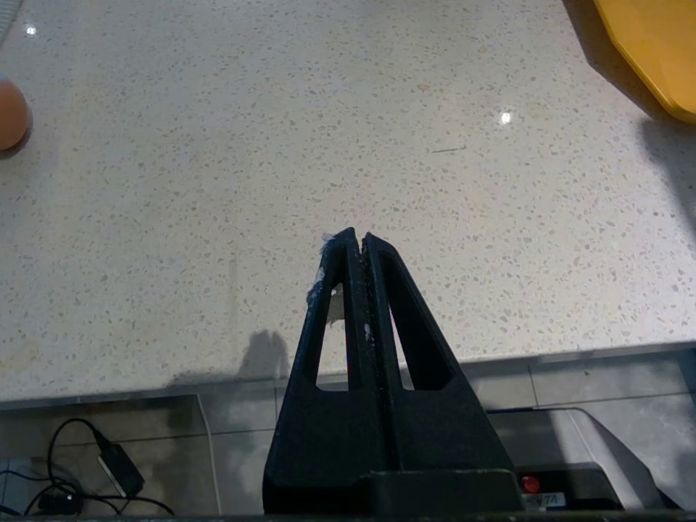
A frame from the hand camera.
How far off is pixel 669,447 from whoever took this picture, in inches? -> approximately 43 in
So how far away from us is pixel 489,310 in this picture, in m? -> approximately 0.30 m
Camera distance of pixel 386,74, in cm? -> approximately 38 cm
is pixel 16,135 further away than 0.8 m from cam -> no
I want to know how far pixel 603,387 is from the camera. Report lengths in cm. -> approximately 113 cm
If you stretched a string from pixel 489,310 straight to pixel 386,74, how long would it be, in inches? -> approximately 8 in
